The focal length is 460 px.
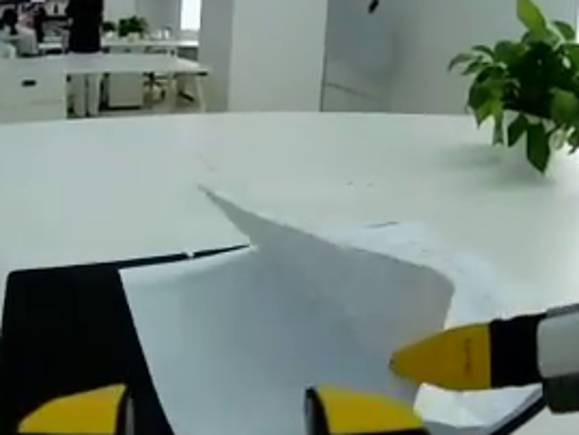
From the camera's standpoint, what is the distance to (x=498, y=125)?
867mm

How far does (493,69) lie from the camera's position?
2.963 ft

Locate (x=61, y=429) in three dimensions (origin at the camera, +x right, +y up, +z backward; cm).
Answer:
(-4.5, -4.5, -7.7)

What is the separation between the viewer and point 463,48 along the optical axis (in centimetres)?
275.8

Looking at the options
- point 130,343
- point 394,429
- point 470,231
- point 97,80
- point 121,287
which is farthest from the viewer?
point 97,80

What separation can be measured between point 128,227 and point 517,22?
2.75 m

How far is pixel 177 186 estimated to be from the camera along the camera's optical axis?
0.64 m

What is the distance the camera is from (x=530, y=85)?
831 mm

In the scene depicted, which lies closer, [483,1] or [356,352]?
[356,352]

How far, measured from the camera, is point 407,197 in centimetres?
69.4

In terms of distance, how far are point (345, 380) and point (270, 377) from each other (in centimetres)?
5.3

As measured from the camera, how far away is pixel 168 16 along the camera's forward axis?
583.6 centimetres

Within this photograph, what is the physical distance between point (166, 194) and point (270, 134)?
1.415 feet

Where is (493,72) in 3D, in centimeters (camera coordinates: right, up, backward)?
(46.4, 30.8, -89.9)

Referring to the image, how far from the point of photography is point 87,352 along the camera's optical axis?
0.30 metres

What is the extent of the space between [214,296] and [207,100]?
2.92 metres

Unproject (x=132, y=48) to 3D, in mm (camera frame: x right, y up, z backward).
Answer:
(-1677, 1838, -4467)

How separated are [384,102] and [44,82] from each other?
2.50 metres

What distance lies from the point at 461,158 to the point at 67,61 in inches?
93.79

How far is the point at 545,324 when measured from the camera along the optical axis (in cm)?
14.0

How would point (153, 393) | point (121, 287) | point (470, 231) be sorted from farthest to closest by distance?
point (470, 231) → point (121, 287) → point (153, 393)

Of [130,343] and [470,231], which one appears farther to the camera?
[470,231]

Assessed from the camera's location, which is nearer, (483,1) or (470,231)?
(470,231)
